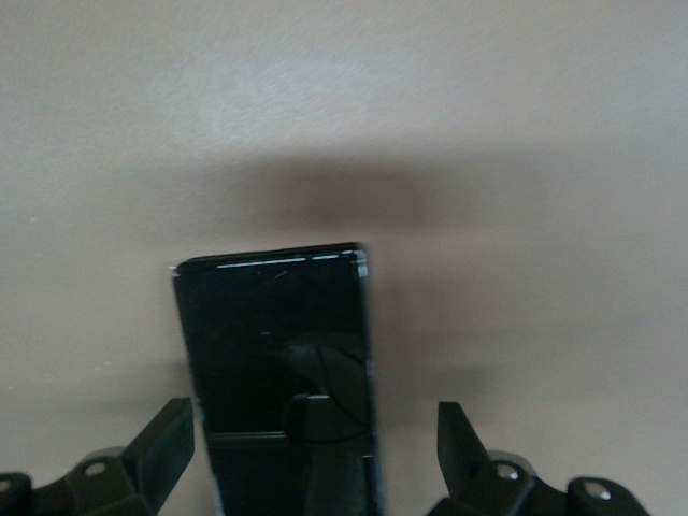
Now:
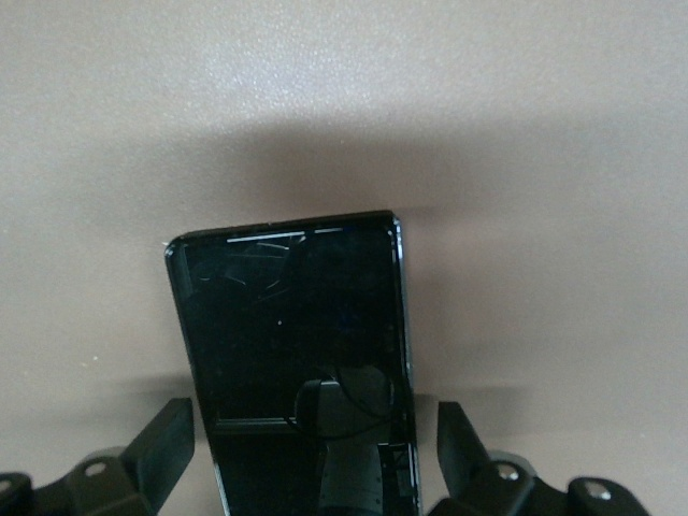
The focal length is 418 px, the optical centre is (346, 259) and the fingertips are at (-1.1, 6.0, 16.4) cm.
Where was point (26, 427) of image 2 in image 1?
[37, 418]
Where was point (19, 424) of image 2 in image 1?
[31, 415]
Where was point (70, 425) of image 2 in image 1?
[76, 415]
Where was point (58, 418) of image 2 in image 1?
[66, 410]
